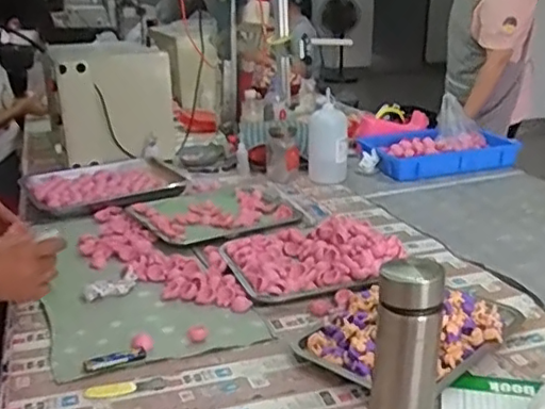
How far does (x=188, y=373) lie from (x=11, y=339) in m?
0.277

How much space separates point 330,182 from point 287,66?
0.989 meters

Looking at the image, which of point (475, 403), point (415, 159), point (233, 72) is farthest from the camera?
point (233, 72)

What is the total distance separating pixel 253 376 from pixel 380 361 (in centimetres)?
21.3

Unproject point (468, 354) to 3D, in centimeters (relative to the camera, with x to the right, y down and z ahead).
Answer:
(25.2, 19.2, 81.2)

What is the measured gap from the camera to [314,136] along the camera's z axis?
4.967 feet

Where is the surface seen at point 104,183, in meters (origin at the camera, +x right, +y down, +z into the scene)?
(-0.377, -0.046, 1.444)

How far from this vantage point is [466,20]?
7.557 feet

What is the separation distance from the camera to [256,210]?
1.332 metres

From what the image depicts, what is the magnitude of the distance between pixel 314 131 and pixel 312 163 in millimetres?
75

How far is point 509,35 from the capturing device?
2155 millimetres

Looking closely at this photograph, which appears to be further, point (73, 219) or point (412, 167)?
point (412, 167)

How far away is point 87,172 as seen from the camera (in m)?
1.497

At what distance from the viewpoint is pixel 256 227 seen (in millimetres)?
1252

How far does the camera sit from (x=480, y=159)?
62.80 inches

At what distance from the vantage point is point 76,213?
1.309 metres

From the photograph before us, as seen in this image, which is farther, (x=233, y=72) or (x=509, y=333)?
(x=233, y=72)

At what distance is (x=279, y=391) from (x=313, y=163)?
32.38 inches

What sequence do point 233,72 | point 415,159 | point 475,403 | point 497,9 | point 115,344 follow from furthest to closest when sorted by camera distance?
point 497,9, point 233,72, point 415,159, point 115,344, point 475,403

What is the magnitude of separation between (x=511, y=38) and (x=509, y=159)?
75.1 centimetres

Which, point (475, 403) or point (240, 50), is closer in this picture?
point (475, 403)

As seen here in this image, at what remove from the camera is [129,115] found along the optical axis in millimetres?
1578

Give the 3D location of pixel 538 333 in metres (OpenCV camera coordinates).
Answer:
(0.371, 0.181, 0.886)
